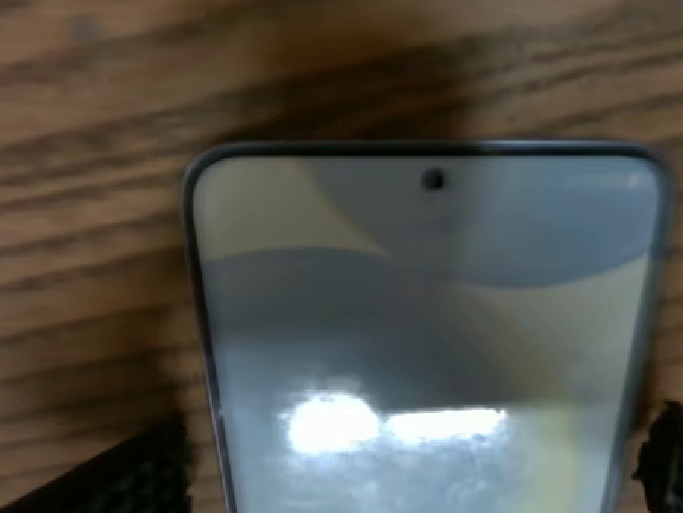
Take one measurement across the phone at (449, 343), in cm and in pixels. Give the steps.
Real size ≈ 8.2 cm
Edges: (204, 343), (644, 343)
Apparent size = 644 - 204 = 440 px
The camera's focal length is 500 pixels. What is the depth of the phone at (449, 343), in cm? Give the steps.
Depth = focal length · real size / apparent size = 500 · 8.2 / 440 = 9.3 cm
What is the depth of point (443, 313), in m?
0.089
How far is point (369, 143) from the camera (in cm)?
7.9
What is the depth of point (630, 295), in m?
0.090
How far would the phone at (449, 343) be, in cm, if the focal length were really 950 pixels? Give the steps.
Depth = focal length · real size / apparent size = 950 · 8.2 / 440 = 17.7 cm
